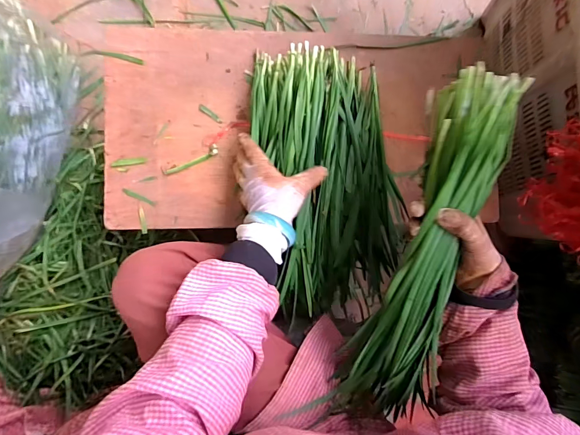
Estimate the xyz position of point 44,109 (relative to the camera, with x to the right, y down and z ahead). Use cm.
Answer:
(-40.0, -17.7, 62.0)

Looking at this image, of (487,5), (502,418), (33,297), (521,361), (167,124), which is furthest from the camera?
(487,5)

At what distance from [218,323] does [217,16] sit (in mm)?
748

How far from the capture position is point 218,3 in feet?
2.675

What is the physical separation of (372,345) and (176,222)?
0.316 meters

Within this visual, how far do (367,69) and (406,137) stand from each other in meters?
0.115

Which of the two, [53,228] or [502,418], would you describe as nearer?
[502,418]

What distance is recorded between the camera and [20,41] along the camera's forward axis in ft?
1.855

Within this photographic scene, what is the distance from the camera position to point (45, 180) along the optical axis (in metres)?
0.655

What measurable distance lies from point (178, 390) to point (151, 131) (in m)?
0.368

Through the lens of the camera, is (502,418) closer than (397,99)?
Yes

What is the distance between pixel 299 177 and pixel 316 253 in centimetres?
11.9

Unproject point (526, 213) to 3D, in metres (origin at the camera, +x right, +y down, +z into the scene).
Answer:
(0.317, -0.005, 0.435)

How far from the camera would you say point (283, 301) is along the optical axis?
0.490m

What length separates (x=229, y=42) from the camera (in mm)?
528

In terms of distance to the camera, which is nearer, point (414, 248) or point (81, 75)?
point (414, 248)

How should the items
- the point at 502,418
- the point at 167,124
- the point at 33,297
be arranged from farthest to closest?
the point at 33,297 > the point at 167,124 > the point at 502,418

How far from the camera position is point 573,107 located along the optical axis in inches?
20.28

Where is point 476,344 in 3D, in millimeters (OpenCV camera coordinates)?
(194, 132, 342)

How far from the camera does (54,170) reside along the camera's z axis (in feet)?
2.201

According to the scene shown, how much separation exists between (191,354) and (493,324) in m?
0.292

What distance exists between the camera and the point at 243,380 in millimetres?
324

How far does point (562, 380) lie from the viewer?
60.4 cm
